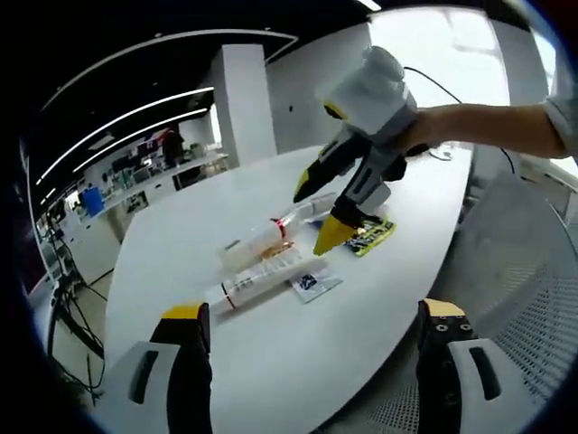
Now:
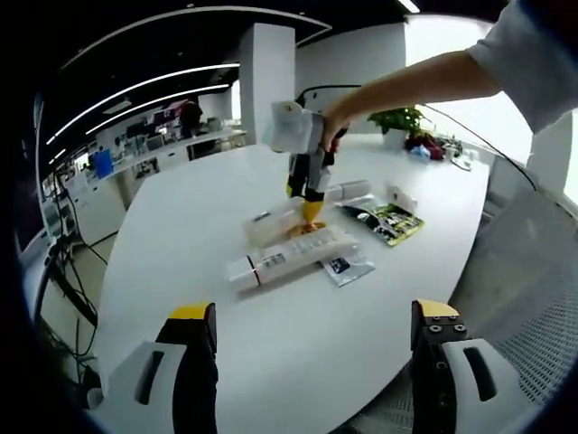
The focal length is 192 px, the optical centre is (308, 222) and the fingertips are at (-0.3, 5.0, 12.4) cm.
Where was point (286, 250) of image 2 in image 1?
[255, 274]
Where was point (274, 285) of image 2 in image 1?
[247, 306]
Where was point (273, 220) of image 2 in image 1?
[243, 246]
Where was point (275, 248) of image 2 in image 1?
[245, 272]
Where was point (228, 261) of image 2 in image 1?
[206, 288]
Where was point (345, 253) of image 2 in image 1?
[312, 270]
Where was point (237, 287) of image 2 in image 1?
[216, 310]
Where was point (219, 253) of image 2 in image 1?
[200, 281]
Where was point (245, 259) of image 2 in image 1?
[219, 286]
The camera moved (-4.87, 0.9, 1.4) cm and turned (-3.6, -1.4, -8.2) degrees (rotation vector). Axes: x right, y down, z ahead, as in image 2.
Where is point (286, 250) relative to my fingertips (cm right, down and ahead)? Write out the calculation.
In image 1: (255, 274)
Lens distortion: too large to triangulate
Depth ≈ 24.5 cm
Right of the camera = (x - centre x) * depth / focal length = (286 - 308) * 24.5 / 192 = -2.8 cm
Down from the camera = (y - centre y) * depth / focal length = (250 - 222) * 24.5 / 192 = 3.6 cm
Offset = (right, down, depth) - fingertips = (-2.8, 3.6, 24.5) - (-0.3, 5.0, 12.4) = (-2.5, -1.4, 12.1) cm
Between the fingers? no
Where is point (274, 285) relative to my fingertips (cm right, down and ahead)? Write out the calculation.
In image 1: (247, 306)
Lens distortion: too large to triangulate
Depth ≈ 23.1 cm
Right of the camera ≈ -4.3 cm
Down from the camera ≈ 7.9 cm
Offset = (right, down, depth) - fingertips = (-4.3, 7.9, 23.1) - (-0.3, 5.0, 12.4) = (-4.0, 2.9, 10.7) cm
Between the fingers? no
